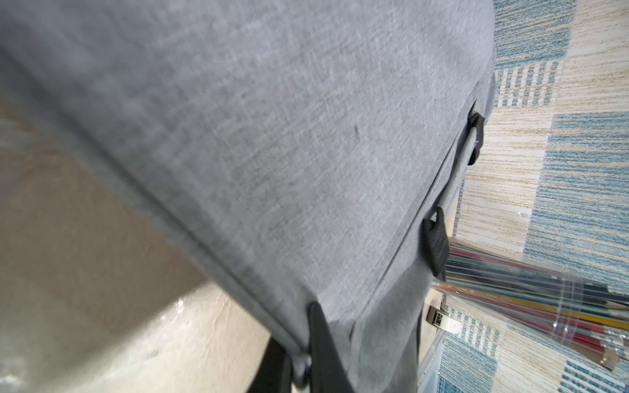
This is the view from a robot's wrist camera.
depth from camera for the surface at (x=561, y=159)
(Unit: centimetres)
~38.8 centimetres
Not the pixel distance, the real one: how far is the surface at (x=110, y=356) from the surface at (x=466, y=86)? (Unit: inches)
~10.9 inches
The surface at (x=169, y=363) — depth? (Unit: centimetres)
~9.3 centimetres
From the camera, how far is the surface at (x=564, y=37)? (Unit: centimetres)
~37.6 centimetres
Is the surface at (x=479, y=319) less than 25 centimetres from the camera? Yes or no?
no
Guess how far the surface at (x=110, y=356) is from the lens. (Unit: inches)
~3.1 inches
